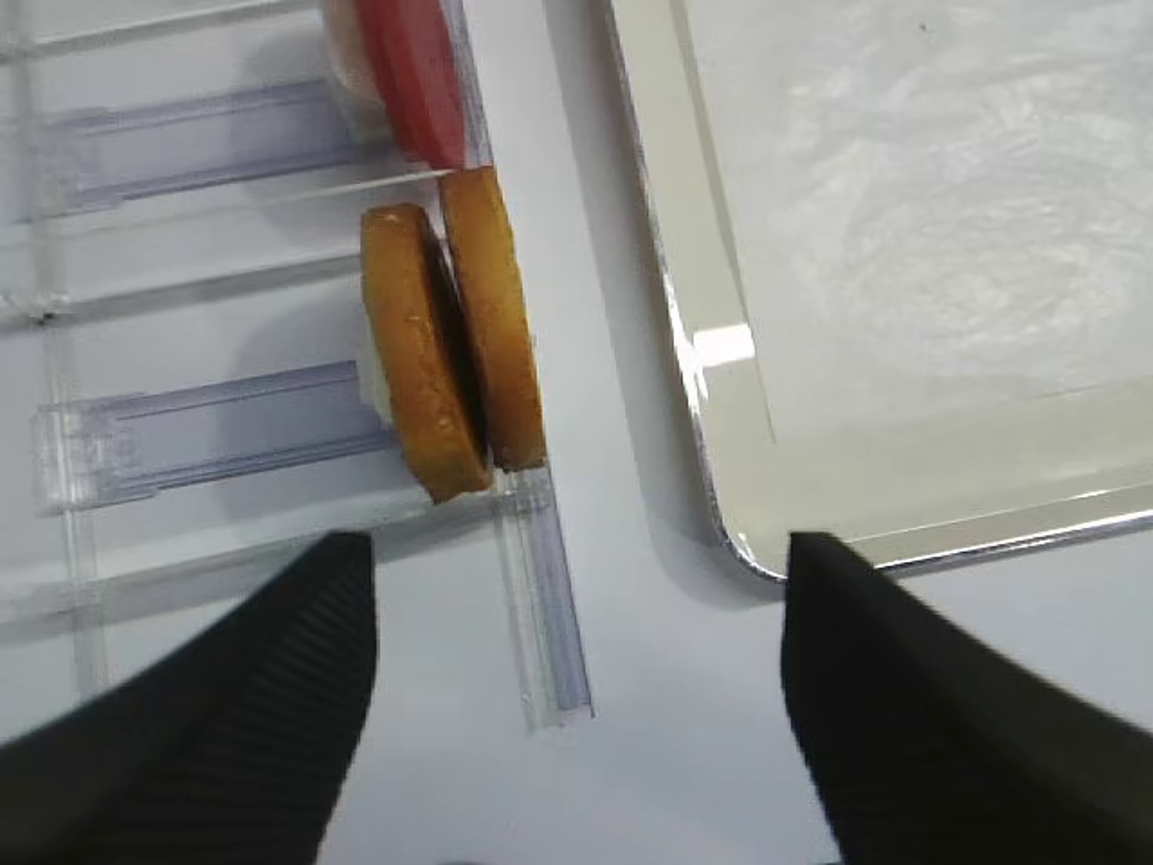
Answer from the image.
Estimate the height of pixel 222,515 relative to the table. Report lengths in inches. About 0.0 inches
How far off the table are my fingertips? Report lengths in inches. About 8.2 inches
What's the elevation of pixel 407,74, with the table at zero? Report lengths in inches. About 3.0 inches
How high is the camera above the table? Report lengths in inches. About 13.1 inches
